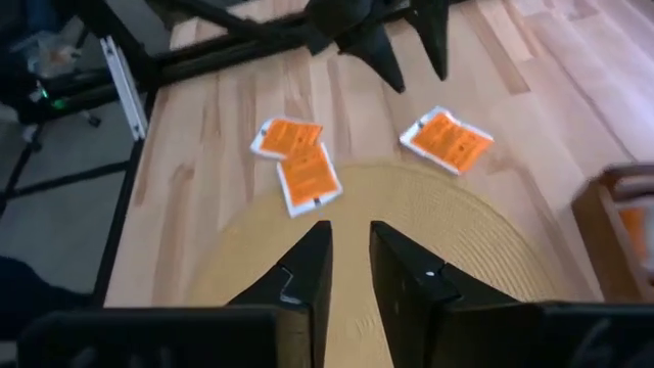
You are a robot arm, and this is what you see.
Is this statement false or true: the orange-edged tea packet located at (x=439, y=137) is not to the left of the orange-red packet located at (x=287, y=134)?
True

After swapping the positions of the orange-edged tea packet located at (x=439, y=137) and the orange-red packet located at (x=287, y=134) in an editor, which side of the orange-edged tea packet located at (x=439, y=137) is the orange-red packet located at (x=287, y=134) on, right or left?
Right

